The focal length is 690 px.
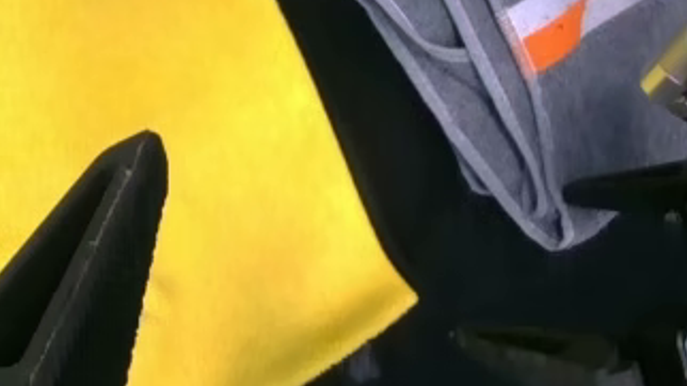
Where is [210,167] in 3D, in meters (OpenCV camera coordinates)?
(-0.054, -0.010, 0.279)

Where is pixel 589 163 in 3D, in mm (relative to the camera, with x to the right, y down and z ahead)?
(113, -13, 320)

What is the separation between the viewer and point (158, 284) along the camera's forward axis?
265 mm

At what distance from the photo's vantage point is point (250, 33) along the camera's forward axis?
291 mm

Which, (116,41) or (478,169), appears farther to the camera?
(478,169)

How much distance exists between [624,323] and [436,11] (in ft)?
0.655

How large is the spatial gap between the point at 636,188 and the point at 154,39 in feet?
0.678

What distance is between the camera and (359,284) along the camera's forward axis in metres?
0.300

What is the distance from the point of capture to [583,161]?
0.319m

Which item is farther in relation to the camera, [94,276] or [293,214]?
[293,214]

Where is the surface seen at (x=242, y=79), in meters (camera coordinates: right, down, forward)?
(-0.042, -0.047, 0.288)

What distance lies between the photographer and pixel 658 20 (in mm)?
339

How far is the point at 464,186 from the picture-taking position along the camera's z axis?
0.337 m

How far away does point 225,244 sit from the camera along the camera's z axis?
278 millimetres

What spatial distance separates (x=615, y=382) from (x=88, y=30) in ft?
0.740

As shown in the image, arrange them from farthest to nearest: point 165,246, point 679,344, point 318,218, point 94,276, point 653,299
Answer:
1. point 653,299
2. point 318,218
3. point 165,246
4. point 679,344
5. point 94,276

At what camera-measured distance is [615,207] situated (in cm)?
29.8

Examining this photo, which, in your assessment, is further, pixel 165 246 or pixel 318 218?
pixel 318 218

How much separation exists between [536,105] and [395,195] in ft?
0.242

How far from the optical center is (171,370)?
0.262 m

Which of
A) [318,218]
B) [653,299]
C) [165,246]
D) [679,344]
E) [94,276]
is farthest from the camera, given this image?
[653,299]

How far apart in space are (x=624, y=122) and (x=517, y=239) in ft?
0.245

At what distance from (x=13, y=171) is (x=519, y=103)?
208mm
